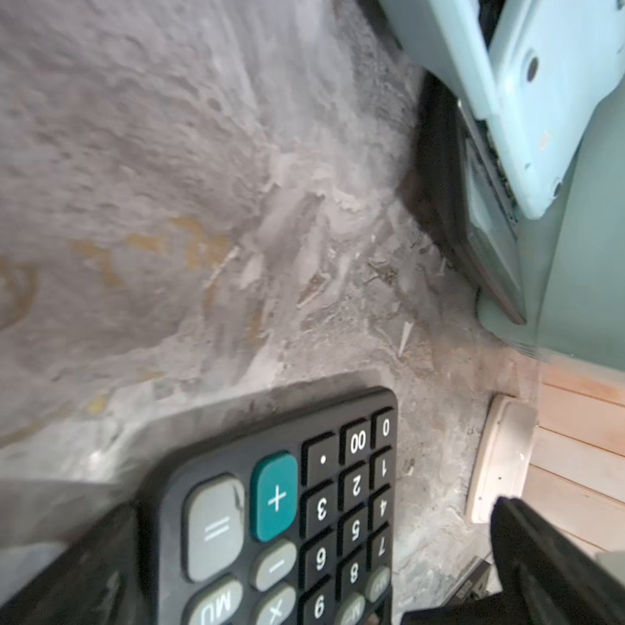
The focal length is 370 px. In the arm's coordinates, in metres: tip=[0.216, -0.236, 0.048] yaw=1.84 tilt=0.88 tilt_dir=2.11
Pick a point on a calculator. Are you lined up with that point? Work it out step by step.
Calculator: pixel (267, 508)
Spot straight below the gripper: (258, 471)
Gap right in the picture ≈ 0.002 m
Gap up in the picture ≈ -0.013 m
Picture right, in the arm's axes = (cos(yaw), sin(yaw)) = (cos(1.84), sin(1.84)) = (-0.266, 0.964)
Picture up, in the arm's axes = (-sin(yaw), cos(yaw)) = (-0.964, -0.266)
Move = gap right × picture right + gap up × picture up = 0.002 × (-0.266, 0.964) + (-0.013) × (-0.964, -0.266) = (0.012, 0.005) m
New position = tip + move = (0.216, -0.236) + (0.012, 0.005) = (0.228, -0.231) m
Distance to move = √(0.012² + 0.005²) = 0.013 m
Lined up (within 0.02 m)? 0.013 < 0.02, so yes
